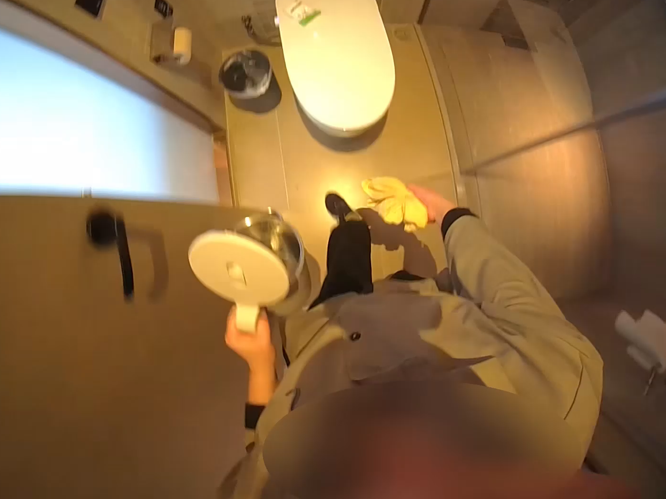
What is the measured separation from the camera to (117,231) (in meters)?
0.334

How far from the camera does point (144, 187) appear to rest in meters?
0.720

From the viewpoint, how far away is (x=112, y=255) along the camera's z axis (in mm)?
334

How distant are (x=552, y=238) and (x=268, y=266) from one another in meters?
1.539

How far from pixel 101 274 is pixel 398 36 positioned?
5.161ft

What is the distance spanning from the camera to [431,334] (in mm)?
260

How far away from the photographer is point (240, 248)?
0.312m

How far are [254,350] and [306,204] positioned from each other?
3.167 feet

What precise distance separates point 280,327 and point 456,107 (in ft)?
4.106

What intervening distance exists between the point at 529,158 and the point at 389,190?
3.498ft

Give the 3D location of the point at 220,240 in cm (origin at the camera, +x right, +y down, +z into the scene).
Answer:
(-12.3, -1.1, 30.6)

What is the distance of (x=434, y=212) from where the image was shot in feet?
1.892

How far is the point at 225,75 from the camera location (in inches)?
39.13

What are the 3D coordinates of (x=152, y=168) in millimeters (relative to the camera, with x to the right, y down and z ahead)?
(-536, -250, 734)

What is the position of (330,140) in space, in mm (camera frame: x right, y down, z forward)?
(-7, -490, 1257)

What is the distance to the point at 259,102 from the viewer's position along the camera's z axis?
118.8cm

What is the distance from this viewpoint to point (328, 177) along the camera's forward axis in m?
1.293
